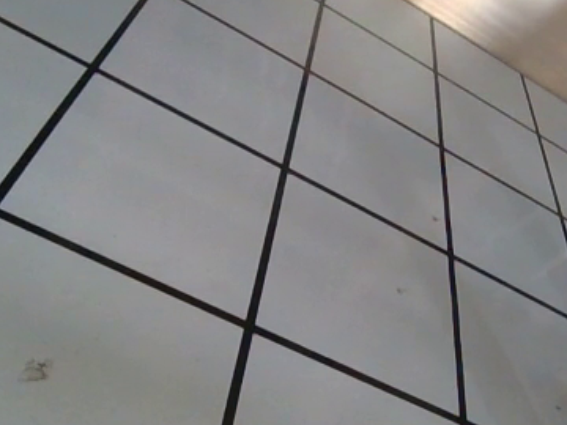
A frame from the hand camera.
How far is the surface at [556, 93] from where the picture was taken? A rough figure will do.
About 0.59 meters from the camera.
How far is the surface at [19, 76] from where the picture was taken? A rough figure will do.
About 0.26 meters from the camera.
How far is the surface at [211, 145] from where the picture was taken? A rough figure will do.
About 0.29 meters from the camera.
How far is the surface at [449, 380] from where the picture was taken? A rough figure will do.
About 0.26 meters from the camera.
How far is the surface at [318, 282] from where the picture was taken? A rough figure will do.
About 0.26 meters from the camera.
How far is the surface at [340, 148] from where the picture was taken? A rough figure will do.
About 0.34 meters from the camera.
